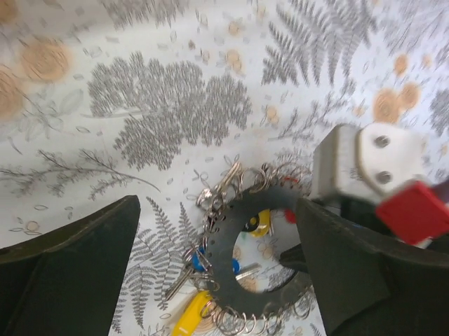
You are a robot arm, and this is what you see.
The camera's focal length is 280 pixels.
If a robot wrongly reported which side of the red-tagged key at (415, 213) the yellow tag at (191, 318) is on, what did it report, left or right?
[1] right
[2] left
Answer: 1
Which of the yellow tag at (191, 318) or the red-tagged key at (415, 213) sits with a smaller gap to the image's lower border?
[1] the red-tagged key
[2] the yellow tag
Answer: 2
First claim: the yellow tag at (191, 318) is nearer the camera than the red-tagged key at (415, 213). Second claim: the red-tagged key at (415, 213) is nearer the camera than the yellow tag at (191, 318). Which is false, the second claim or the first claim?
[1] the second claim
[2] the first claim
Answer: 2
To move the view from the red-tagged key at (415, 213) over to the yellow tag at (191, 318), should the frame pan left or right?
[1] right
[2] left
Answer: 2
